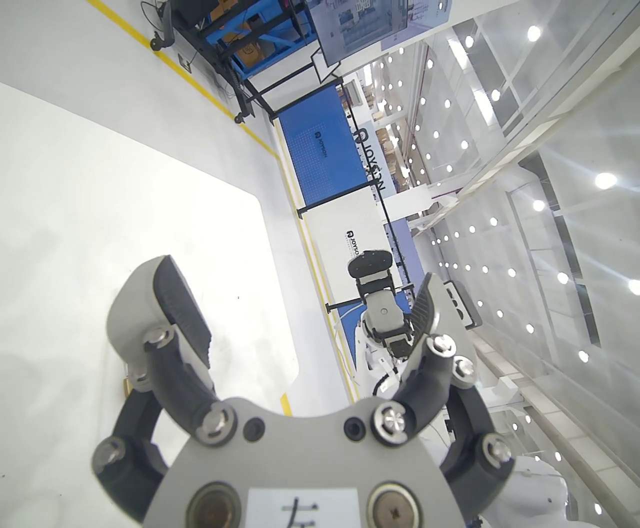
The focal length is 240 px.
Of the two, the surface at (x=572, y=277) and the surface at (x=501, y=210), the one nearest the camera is the surface at (x=572, y=277).
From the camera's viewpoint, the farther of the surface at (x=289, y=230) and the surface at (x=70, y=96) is the surface at (x=289, y=230).
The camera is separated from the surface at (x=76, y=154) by 0.31 meters.
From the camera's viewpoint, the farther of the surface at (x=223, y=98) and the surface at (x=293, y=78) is the surface at (x=293, y=78).
